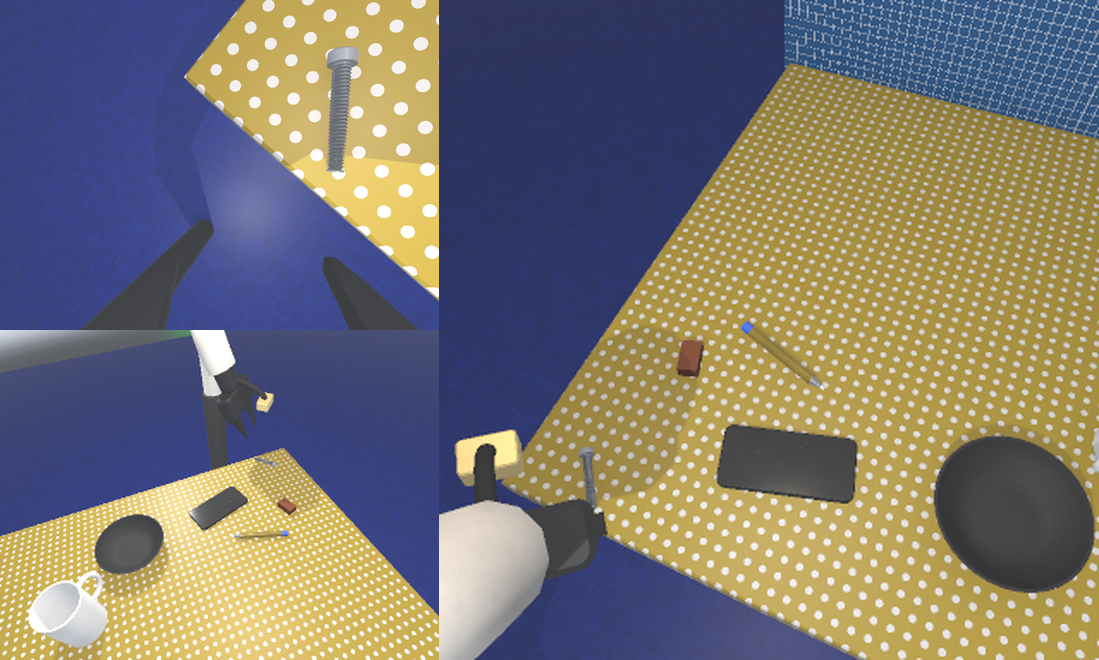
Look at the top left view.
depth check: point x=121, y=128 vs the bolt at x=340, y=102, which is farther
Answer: Point x=121, y=128
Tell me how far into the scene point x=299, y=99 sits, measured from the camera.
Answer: 0.148 m
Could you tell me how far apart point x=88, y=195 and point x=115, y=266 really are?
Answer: 0.356 m
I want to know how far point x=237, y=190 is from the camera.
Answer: 1.067 m
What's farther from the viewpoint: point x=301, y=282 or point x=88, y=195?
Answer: Point x=88, y=195
